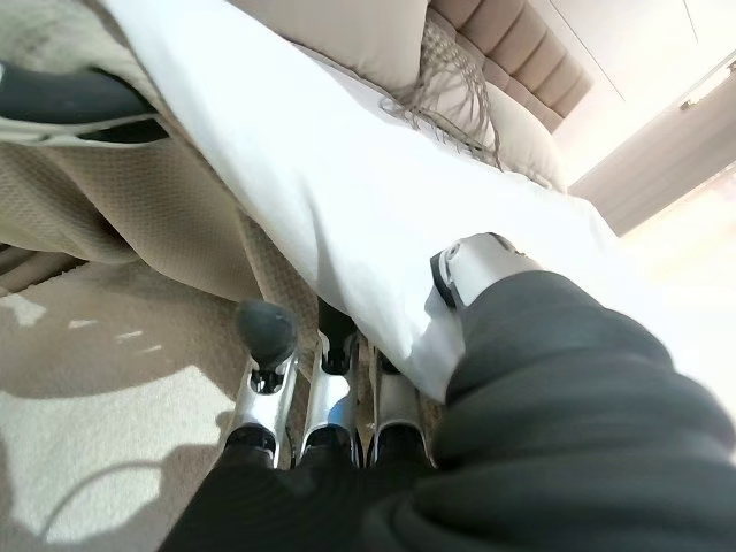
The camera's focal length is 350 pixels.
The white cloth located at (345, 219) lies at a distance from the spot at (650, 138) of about 294.8 centimetres.
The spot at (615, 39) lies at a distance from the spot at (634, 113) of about 64.3 centimetres.
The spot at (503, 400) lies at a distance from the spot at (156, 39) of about 10.9 centimetres.
